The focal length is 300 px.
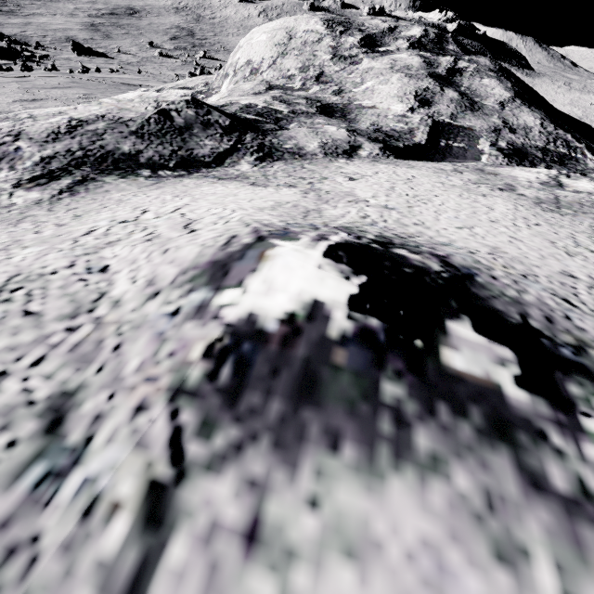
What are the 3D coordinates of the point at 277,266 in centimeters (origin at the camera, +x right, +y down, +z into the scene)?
(-4, -6, 62)

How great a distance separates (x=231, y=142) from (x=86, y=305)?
185 centimetres

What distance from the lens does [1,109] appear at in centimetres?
477

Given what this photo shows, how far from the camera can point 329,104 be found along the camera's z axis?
11.0ft

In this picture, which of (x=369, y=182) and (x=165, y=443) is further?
(x=369, y=182)

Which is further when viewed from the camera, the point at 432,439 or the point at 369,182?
the point at 369,182

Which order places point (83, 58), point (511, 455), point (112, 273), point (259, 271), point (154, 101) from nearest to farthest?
1. point (511, 455)
2. point (259, 271)
3. point (112, 273)
4. point (154, 101)
5. point (83, 58)

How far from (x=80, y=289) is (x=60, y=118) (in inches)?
80.3

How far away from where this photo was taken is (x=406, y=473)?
1.20 feet

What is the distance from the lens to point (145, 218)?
1.11 m

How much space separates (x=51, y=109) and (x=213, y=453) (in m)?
2.89

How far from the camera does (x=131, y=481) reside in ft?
1.22

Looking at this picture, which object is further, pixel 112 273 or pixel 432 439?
pixel 112 273

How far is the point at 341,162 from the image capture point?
201cm

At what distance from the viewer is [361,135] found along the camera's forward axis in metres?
2.58

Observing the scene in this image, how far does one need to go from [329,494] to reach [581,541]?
293 millimetres

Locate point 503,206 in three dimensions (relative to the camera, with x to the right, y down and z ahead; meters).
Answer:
(1.00, -0.44, 1.44)

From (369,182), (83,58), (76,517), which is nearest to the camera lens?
(76,517)

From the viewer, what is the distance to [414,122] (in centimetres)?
296

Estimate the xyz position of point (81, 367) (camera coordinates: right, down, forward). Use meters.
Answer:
(-0.39, 0.13, 0.54)

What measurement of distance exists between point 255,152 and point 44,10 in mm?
93023

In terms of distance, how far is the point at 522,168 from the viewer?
2.10 m

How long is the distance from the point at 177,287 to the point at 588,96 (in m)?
74.2
